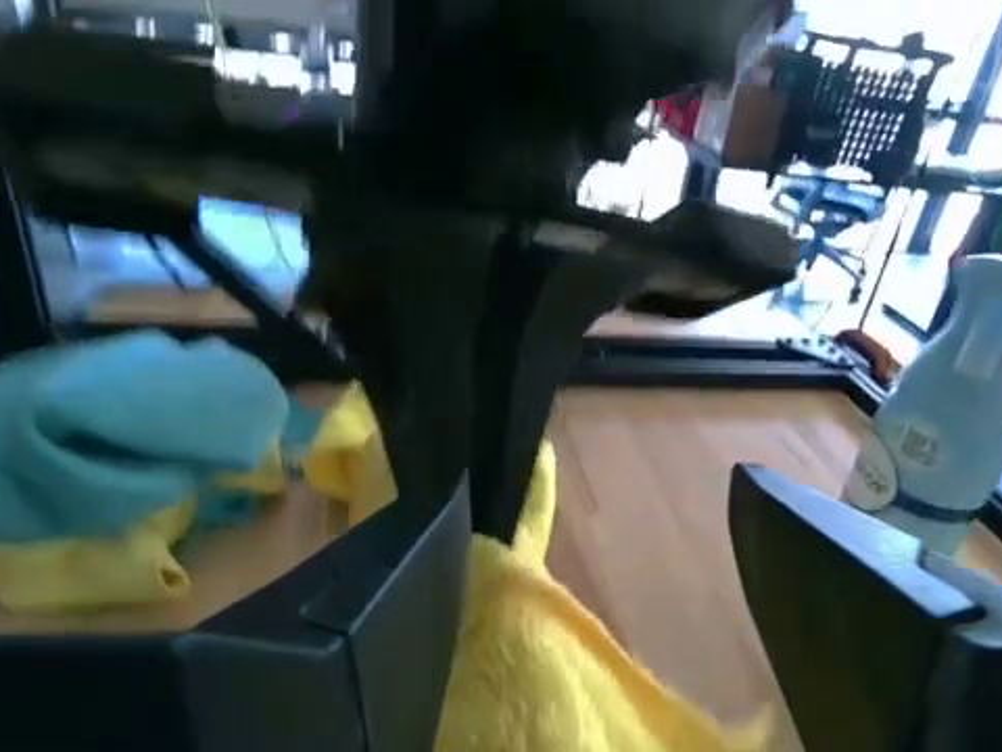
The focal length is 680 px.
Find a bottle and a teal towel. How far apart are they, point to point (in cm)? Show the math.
Bottle: pixel (934, 456), depth: about 30.2 cm
Teal towel: pixel (99, 429), depth: about 33.0 cm
Difference in the image plane: about 39.4 cm
Depth difference = 33.0 - 30.2 = 2.8 cm
Straight-line distance = sqrt(difference in the image plane^2 + depth difference^2) = sqrt(39.4^2 + 2.8^2) = 39.5 cm
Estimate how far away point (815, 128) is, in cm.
223.0
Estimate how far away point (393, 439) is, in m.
0.151
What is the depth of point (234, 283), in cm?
51.5
